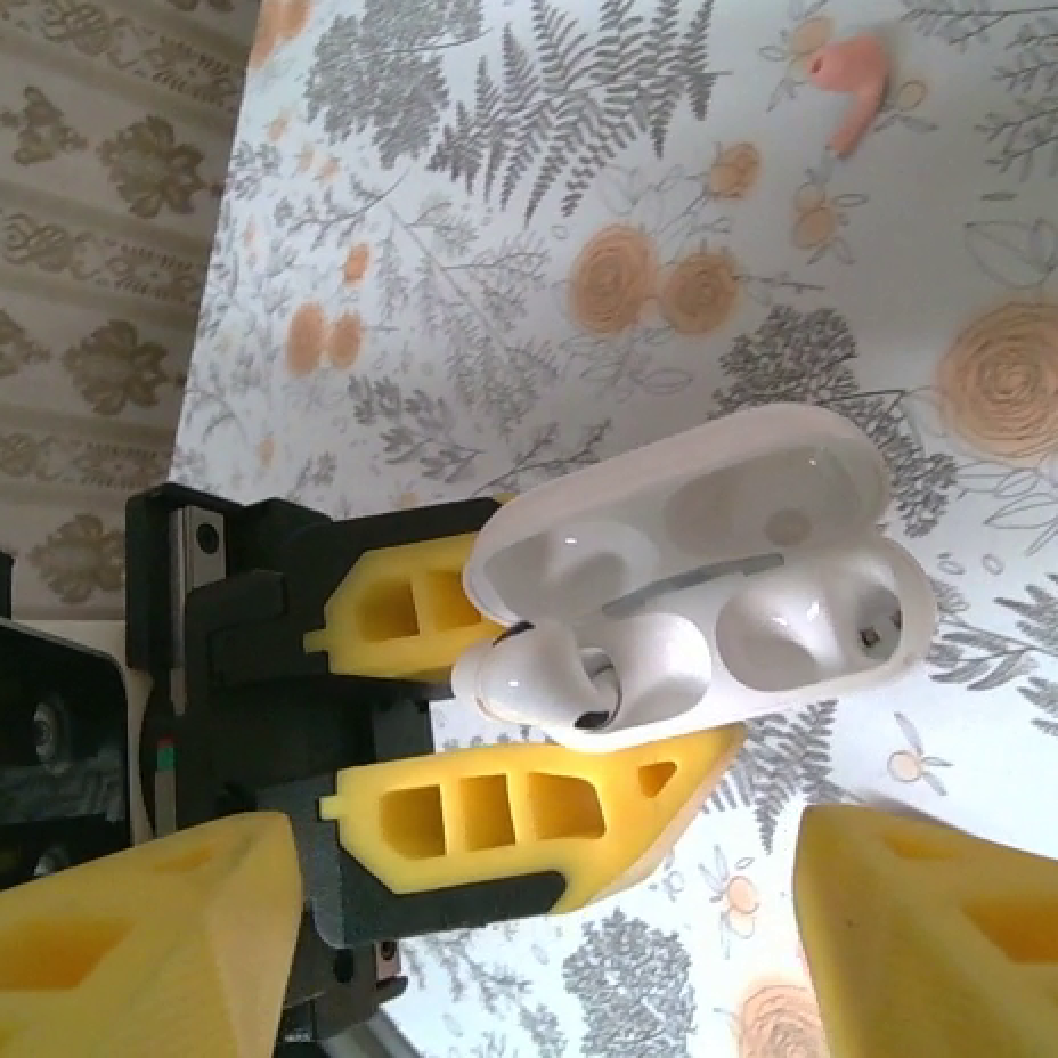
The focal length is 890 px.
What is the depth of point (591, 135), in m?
0.336
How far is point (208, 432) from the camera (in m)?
0.558
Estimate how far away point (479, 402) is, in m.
0.370
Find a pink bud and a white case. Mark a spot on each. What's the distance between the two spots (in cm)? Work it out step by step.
Pink bud: pixel (853, 83), depth ≈ 25.6 cm
White case: pixel (735, 546), depth ≈ 12.2 cm
Difference across the image ≈ 14.4 cm
Depth difference = 25.6 − 12.2 = 13.4 cm
Total distance = √(difference across the image² + depth difference²) = √(14.4² + 13.4²) = 19.7 cm
